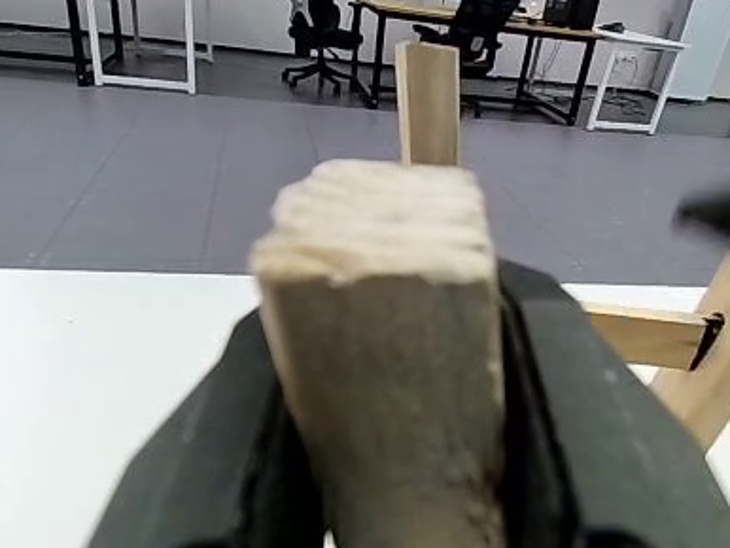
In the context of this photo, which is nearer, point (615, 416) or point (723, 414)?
point (615, 416)

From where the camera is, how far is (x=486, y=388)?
0.201 ft

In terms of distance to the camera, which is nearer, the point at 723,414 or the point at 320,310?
the point at 320,310

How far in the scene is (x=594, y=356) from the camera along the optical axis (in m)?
0.066

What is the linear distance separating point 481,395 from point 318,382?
0.058ft

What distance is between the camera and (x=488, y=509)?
6.7cm

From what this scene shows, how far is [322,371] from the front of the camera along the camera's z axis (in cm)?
6.1

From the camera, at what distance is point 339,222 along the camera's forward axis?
2.60 inches

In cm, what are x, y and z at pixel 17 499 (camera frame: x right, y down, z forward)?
(-17.7, 11.5, 29.6)

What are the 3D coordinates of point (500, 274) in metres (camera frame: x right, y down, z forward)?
(0.018, 0.000, 0.077)

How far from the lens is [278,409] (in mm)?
64

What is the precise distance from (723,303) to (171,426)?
0.223 metres

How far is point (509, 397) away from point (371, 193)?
3.0 cm

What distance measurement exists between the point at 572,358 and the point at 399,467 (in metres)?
0.024

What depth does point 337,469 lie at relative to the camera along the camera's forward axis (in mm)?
69

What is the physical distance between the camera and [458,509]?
2.67 inches
